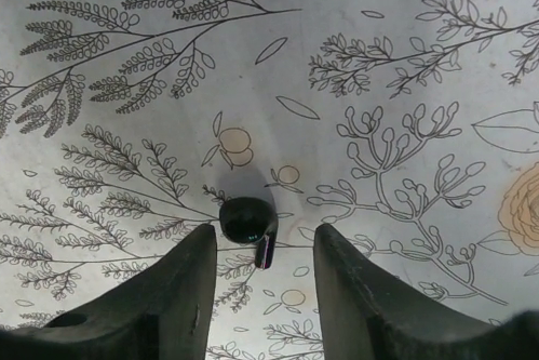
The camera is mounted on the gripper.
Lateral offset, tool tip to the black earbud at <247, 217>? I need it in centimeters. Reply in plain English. Approximately 0.5cm left.
